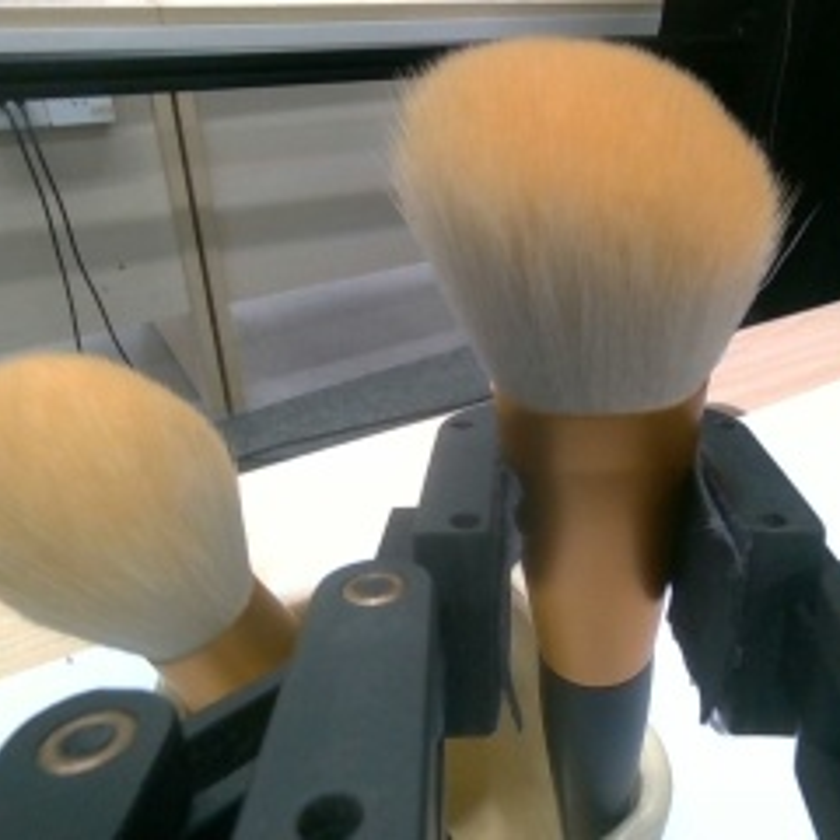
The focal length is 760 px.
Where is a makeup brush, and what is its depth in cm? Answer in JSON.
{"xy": [75, 463], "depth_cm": 10.8}
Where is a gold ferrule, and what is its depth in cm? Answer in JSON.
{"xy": [600, 463], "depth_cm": 8.3}
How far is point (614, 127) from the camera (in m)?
0.07
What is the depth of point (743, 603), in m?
0.07
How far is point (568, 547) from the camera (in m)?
0.09
